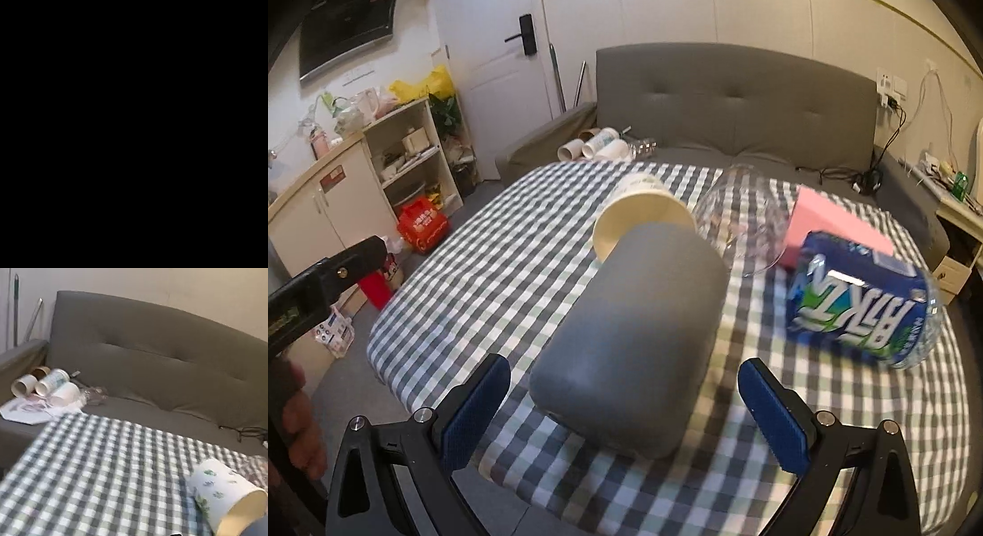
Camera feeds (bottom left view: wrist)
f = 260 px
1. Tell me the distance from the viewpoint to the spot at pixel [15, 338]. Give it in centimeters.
Estimated at 116.6 centimeters.
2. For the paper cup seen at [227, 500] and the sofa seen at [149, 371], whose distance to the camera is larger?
That's the sofa.
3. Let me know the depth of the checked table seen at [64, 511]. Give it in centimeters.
22.7 centimeters.
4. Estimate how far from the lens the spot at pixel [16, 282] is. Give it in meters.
The spot at pixel [16, 282] sits about 1.046 meters away.
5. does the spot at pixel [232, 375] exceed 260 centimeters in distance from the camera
nope
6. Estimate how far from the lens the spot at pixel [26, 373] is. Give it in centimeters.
I'd say 102.3 centimeters.
